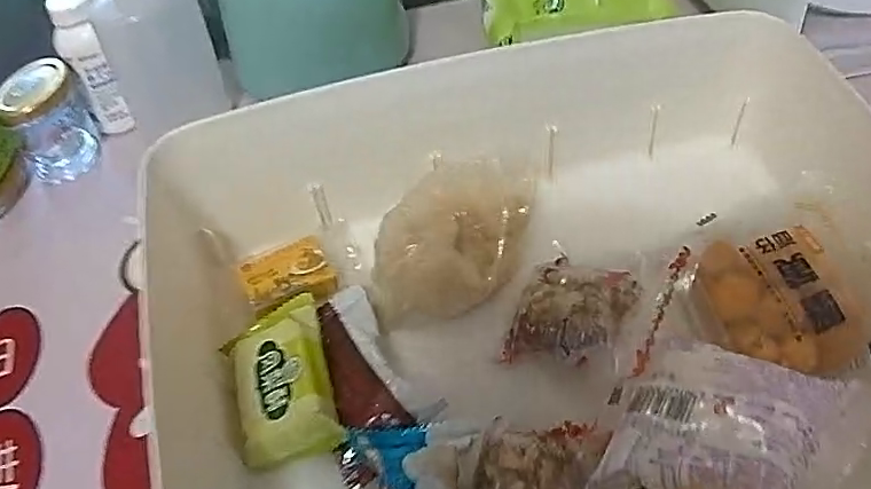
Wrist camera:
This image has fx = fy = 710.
> If crop_x is updated from the small yellow packet at column 288, row 263's center x to the orange biscuit packet at column 783, row 304's center x, does the crop move toward the right or left?
Right.
> To tow the small yellow packet at column 288, row 263 toward the nearer side edge of the picture, do you pull it right?
No.
